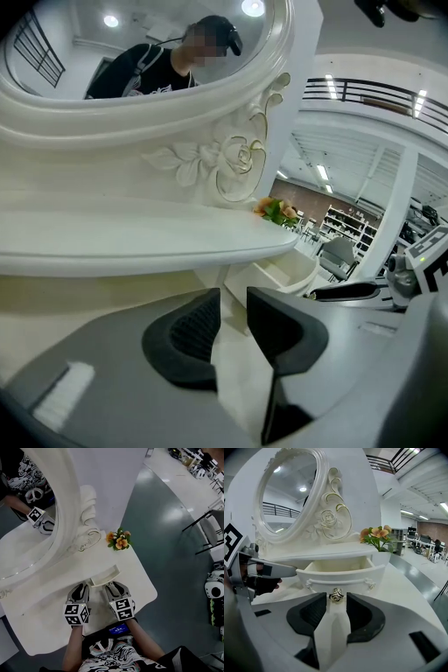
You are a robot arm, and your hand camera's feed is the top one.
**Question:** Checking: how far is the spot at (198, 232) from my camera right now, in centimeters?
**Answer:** 12.8

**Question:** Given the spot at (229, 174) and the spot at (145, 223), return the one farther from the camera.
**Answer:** spot at (229, 174)

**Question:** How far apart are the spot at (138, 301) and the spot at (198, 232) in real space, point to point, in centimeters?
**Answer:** 10.8

